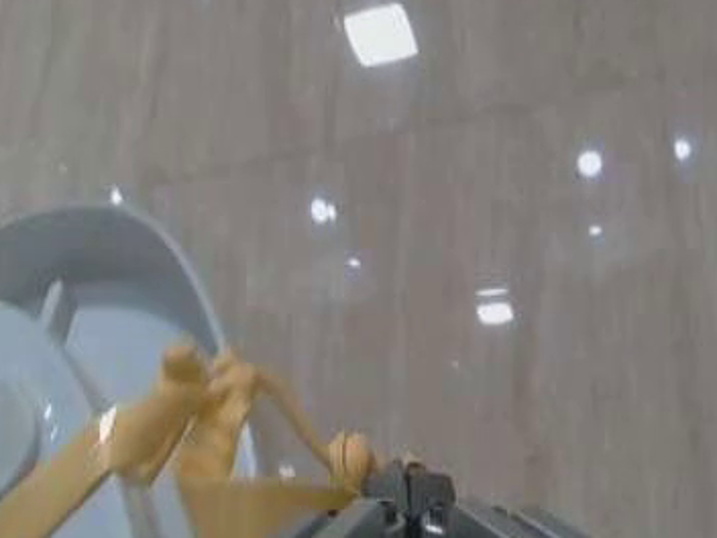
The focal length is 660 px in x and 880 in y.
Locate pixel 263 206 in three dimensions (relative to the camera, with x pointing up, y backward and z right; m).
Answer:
(0.047, -0.670, -0.094)

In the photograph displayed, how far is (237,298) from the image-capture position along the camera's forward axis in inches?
25.50

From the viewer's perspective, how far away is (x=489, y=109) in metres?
0.604

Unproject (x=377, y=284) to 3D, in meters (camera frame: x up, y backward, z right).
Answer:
(-0.010, -0.591, 0.018)

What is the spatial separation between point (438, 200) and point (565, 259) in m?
0.122

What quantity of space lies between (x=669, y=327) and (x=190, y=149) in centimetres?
50.0

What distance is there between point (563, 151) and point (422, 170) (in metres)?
0.126

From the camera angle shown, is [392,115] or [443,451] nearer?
[443,451]

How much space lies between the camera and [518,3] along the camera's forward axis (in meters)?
0.628

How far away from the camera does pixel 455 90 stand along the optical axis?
62.5 centimetres

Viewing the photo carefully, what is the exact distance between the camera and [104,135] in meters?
0.788

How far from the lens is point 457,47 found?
63.9cm

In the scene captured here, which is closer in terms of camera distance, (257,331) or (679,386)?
(679,386)

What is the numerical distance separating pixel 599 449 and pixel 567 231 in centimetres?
13.8

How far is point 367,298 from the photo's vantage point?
591 millimetres

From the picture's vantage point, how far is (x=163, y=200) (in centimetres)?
72.4

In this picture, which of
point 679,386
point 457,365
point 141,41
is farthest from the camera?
point 141,41
